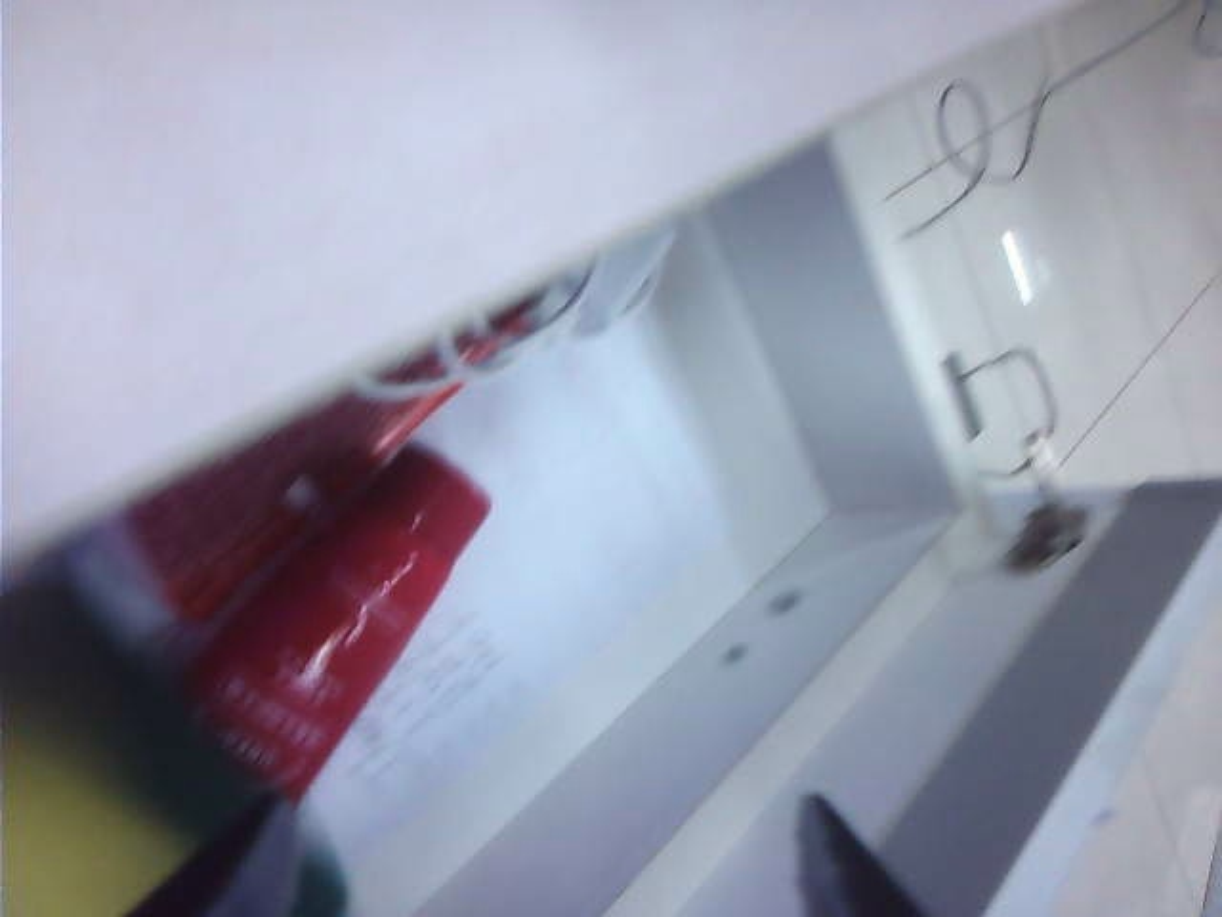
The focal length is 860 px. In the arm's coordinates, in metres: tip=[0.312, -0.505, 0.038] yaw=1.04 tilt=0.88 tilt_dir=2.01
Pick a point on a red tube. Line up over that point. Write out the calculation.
Red tube: pixel (333, 621)
Where the gripper would land: (244, 697)
Gap right in the picture ~ 0.019 m
Gap up in the picture ~ 0.019 m
Picture right, in the arm's axes = (cos(yaw), sin(yaw)) = (cos(1.04), sin(1.04)) = (0.506, 0.862)
Picture up, in the arm's axes = (-sin(yaw), cos(yaw)) = (-0.862, 0.506)
Move = gap right * picture right + gap up * picture up = 0.019 * (0.506, 0.862) + 0.019 * (-0.862, 0.506) = (-0.007, 0.026) m
Goal = tip + move = (0.312, -0.505) + (-0.007, 0.026) = (0.305, -0.479) m
Length of the move = sqrt((-0.007)**2 + 0.026**2) = 0.027 m
Lined up to begin with (within 0.02 m)? 0.027 >= 0.02, so no
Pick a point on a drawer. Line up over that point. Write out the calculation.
Drawer: pixel (802, 629)
Where the gripper would land: (244, 697)
Gap right in the picture ~ 0.188 m
Gap up in the picture ~ 0.020 m
Picture right, in the arm's axes = (cos(yaw), sin(yaw)) = (cos(1.04), sin(1.04)) = (0.506, 0.862)
Picture up, in the arm's axes = (-sin(yaw), cos(yaw)) = (-0.862, 0.506)
Move = gap right * picture right + gap up * picture up = 0.188 * (0.506, 0.862) + 0.020 * (-0.862, 0.506) = (0.078, 0.172) m
Goal = tip + move = (0.312, -0.505) + (0.078, 0.172) = (0.390, -0.333) m
Length of the move = sqrt(0.078**2 + 0.172**2) = 0.189 m
Lined up to begin with (within 0.02 m)? 0.189 >= 0.02, so no
